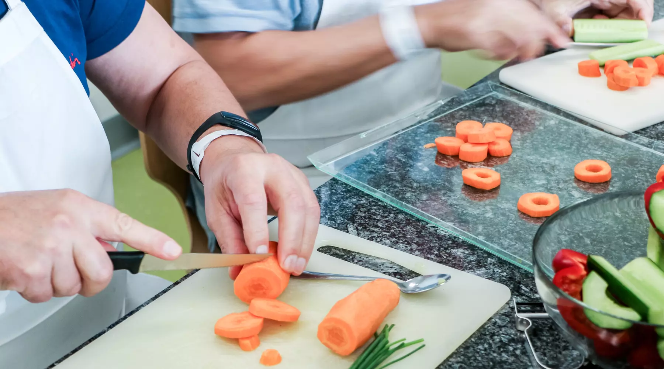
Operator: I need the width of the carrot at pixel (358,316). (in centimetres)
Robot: I'd put it at 4.2 centimetres.
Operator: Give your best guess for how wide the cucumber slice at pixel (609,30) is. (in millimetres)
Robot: About 33 millimetres, judging by the image.
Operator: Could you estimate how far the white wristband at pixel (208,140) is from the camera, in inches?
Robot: The white wristband at pixel (208,140) sits about 41.5 inches away.
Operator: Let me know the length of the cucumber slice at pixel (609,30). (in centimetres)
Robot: Around 10.8 centimetres long.
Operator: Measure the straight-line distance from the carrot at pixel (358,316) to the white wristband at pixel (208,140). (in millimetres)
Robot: That's roughly 310 millimetres.
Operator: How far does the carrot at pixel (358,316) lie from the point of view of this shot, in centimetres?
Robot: The camera is 84.9 centimetres from the carrot at pixel (358,316).
